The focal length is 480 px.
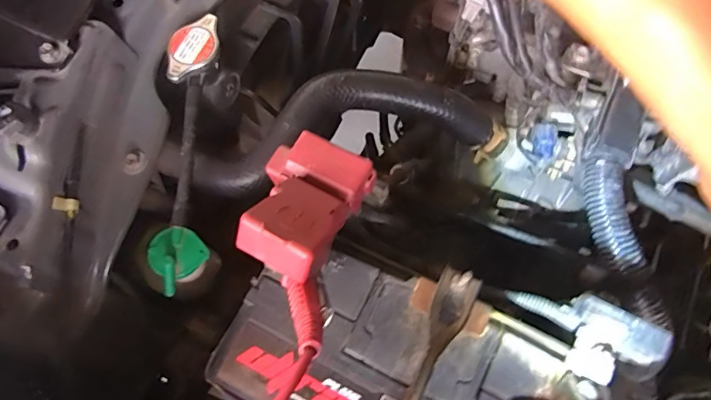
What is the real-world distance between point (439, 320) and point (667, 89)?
182 millimetres

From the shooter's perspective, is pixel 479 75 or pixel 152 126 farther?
pixel 479 75

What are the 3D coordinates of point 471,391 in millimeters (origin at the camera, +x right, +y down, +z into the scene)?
(72, 120, 299)

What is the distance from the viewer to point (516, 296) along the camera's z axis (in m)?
0.358

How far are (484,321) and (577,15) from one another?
0.613ft

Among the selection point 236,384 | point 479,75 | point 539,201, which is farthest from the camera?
point 539,201

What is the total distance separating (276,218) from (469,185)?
16.34 inches

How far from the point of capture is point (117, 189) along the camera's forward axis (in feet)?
1.229

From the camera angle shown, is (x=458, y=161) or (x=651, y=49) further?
(x=458, y=161)

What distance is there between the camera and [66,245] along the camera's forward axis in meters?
0.332

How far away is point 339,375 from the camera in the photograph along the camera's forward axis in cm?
30.4

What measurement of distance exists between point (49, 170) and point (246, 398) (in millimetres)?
202

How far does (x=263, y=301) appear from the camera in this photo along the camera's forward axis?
0.320 meters

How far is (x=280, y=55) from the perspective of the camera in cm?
63.7

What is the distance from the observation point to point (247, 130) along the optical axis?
61.8 cm

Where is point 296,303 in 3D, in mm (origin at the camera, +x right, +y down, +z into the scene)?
(-32, 55, 256)

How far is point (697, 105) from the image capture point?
22.2cm

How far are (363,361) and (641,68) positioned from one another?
0.742 ft

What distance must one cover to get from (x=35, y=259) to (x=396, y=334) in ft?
0.804

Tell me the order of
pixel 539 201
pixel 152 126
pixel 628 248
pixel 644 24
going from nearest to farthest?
pixel 644 24, pixel 628 248, pixel 152 126, pixel 539 201

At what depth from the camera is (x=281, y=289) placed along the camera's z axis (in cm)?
32.3

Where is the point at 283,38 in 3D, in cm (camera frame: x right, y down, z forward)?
(-9.5, -21.3, 63.2)

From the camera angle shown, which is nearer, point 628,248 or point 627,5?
point 627,5
